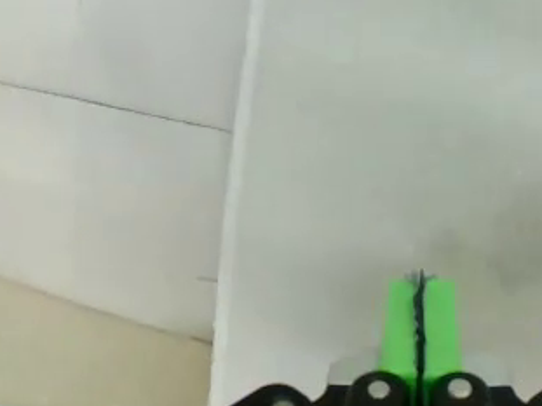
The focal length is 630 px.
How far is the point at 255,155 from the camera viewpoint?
213 mm

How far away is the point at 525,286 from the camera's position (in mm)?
197

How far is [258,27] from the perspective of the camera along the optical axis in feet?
0.660

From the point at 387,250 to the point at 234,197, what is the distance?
0.056 metres

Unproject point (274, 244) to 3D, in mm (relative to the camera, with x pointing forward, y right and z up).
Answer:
(219, 1, -15)

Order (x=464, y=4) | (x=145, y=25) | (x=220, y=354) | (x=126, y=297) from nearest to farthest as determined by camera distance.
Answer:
(x=464, y=4) → (x=220, y=354) → (x=145, y=25) → (x=126, y=297)

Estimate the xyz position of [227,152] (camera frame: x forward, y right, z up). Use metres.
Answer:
(0.322, -0.023, 0.026)

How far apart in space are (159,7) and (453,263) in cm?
20.2

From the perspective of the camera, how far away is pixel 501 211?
7.60 inches

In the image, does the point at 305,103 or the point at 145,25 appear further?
the point at 145,25

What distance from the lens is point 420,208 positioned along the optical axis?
0.658 ft

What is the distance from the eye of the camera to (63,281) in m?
0.368

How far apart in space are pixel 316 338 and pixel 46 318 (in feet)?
0.642

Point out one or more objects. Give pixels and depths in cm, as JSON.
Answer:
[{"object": "box", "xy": [74, 112], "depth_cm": 33.7}]

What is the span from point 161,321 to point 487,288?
0.698 ft

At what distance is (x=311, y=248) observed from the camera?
21.6cm

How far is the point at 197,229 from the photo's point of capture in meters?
0.337

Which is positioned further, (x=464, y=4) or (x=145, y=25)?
(x=145, y=25)
